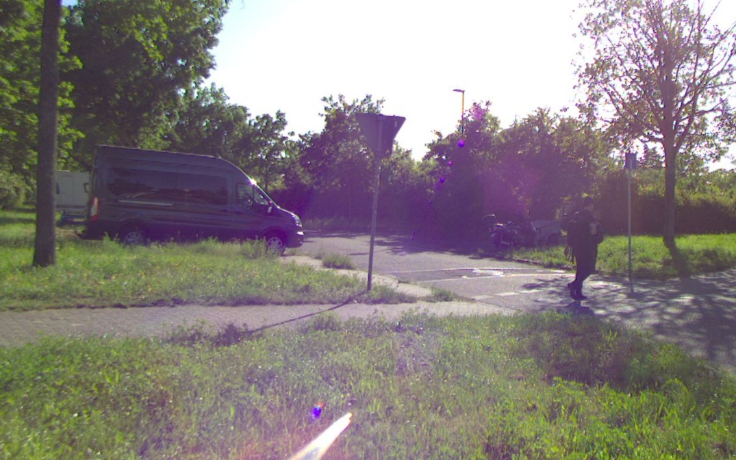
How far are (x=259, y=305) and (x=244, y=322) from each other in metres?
1.38

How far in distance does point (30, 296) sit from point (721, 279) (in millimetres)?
13648

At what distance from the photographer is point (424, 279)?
14811mm

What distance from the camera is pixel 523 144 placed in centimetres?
3137

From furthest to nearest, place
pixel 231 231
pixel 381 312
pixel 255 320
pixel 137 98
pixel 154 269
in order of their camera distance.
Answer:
pixel 137 98 > pixel 231 231 > pixel 154 269 > pixel 381 312 > pixel 255 320

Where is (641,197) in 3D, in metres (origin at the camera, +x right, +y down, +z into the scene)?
(14.52, -1.63, 34.98)

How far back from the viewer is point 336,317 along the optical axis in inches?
326

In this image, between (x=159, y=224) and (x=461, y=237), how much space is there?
573 inches

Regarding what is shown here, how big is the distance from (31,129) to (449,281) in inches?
548

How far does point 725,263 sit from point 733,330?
1009cm

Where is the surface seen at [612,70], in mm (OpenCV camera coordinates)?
(7791, -4893, 21009)

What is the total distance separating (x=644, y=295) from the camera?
11846 mm

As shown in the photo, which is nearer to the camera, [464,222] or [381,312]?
[381,312]

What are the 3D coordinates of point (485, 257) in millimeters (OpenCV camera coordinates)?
(3625, 796, 20596)

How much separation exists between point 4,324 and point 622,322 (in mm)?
7283

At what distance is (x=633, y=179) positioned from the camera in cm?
3364

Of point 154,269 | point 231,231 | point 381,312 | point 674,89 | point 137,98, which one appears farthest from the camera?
point 137,98

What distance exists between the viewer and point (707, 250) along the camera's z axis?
18559mm

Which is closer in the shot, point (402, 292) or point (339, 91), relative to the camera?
point (402, 292)

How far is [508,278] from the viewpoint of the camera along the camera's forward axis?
1472cm

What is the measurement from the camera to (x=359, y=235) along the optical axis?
30.1 meters

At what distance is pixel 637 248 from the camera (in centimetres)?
1989

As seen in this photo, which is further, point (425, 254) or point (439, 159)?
point (439, 159)
